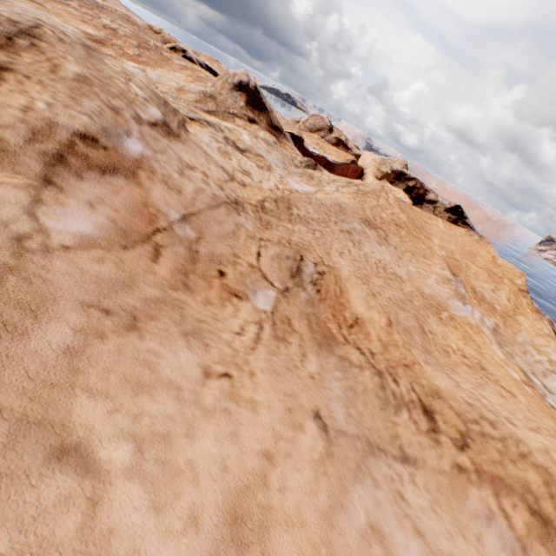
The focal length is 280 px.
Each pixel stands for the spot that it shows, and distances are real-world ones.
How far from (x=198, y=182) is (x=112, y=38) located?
19.7 metres

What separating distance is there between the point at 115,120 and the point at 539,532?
8.72 metres

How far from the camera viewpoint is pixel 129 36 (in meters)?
19.1

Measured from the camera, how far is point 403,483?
11.7ft

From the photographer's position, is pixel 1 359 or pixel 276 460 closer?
pixel 1 359

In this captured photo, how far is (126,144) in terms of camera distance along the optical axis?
15.2 ft

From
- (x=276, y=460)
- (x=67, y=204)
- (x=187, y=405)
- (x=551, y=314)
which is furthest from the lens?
(x=551, y=314)

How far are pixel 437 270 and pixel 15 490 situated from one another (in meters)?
9.95

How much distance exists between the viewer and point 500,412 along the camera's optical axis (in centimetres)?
494

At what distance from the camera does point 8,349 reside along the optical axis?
166cm

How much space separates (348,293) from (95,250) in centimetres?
515

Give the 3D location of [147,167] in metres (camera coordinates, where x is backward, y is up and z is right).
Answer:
(-4.77, 1.90, -2.24)

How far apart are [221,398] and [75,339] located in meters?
1.35

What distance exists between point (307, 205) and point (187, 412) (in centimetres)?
739

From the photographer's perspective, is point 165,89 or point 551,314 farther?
point 551,314

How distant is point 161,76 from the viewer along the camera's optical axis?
1723cm

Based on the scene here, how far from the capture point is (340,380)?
179 inches

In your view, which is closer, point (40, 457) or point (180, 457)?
point (40, 457)

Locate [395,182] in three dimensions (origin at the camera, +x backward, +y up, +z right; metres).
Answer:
(-52.72, 18.04, 22.32)

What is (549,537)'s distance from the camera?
3.64 meters

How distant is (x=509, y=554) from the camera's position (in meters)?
3.51

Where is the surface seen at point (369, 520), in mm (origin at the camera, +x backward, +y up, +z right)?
(-2629, -2296, 867)

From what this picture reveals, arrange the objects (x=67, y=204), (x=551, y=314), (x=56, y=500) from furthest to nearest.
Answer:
(x=551, y=314), (x=67, y=204), (x=56, y=500)
